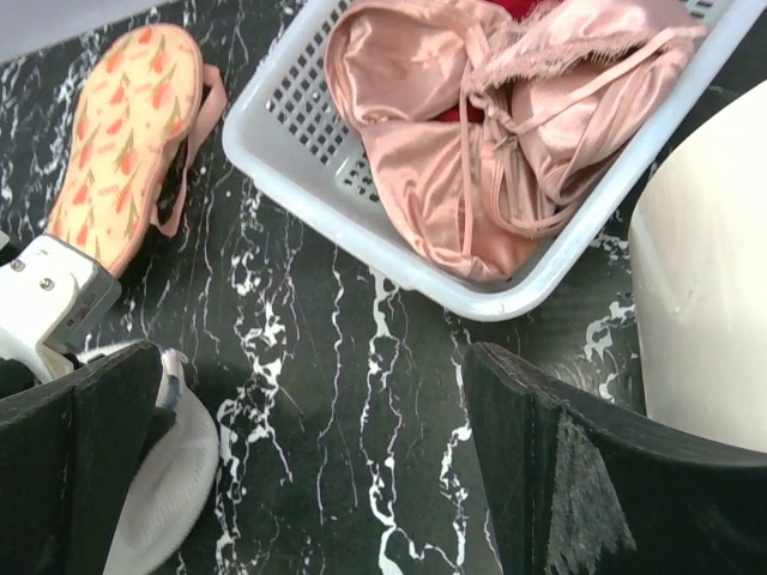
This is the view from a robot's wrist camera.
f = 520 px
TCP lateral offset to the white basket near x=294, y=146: Left: 2.2 centimeters
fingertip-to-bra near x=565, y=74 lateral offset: Right: 13.8 centimeters
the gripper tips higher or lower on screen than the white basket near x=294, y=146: Lower
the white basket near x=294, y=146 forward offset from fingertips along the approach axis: 27.2 centimeters
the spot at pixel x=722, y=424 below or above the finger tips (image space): Below
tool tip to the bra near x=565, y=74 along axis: 19.2 centimeters
